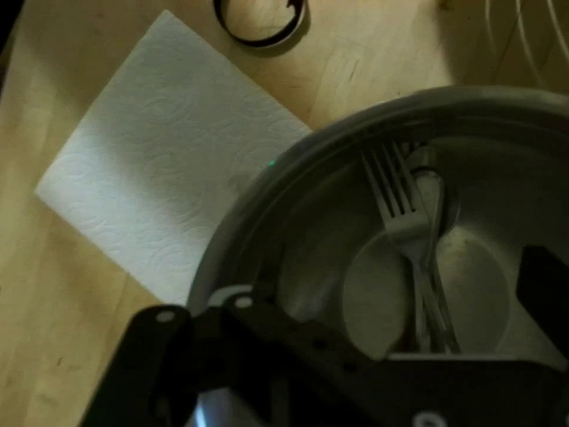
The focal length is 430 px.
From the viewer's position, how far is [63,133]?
0.349 m

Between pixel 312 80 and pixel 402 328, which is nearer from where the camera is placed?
pixel 402 328

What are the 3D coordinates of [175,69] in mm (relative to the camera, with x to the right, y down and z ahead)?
(-79, -106, 327)

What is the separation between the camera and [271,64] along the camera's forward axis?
31.6 cm

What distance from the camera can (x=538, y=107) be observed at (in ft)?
0.540

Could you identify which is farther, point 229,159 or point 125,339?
point 229,159

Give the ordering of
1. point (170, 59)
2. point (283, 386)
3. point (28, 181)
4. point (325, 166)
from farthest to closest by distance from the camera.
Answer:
1. point (28, 181)
2. point (170, 59)
3. point (325, 166)
4. point (283, 386)

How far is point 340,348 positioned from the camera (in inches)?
3.51

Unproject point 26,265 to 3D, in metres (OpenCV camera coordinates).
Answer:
(-0.206, 0.042, 0.366)

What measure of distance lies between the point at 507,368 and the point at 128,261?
0.309 meters

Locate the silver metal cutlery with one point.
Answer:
[415, 240]

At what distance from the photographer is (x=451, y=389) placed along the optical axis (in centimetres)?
8.4

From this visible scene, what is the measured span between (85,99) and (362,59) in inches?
8.29

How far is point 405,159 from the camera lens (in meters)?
0.209

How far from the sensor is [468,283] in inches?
11.28

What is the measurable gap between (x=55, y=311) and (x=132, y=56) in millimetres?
210

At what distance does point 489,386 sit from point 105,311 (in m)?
0.332

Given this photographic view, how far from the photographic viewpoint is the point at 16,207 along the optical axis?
14.28 inches
